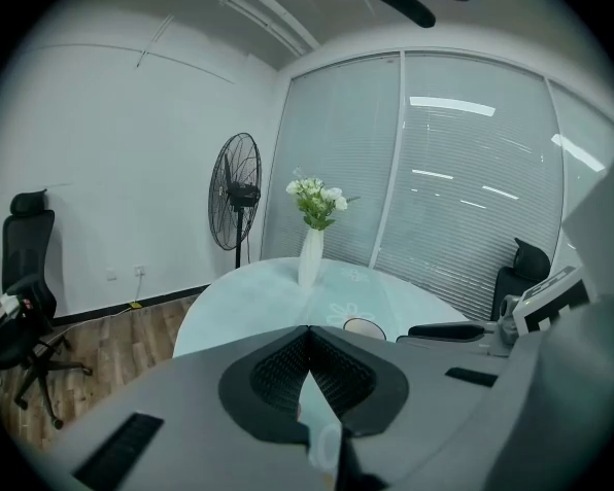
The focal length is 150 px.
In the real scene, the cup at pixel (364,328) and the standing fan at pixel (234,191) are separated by 103.6 cm, point to point.
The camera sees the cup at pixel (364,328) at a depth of 25.1 cm.
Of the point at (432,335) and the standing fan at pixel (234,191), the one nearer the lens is the point at (432,335).
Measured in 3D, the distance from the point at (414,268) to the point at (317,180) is 76.2 cm.
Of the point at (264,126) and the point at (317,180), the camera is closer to the point at (317,180).
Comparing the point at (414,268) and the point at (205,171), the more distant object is the point at (205,171).
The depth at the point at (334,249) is 110.1 cm.
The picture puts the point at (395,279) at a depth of 77.8 cm.
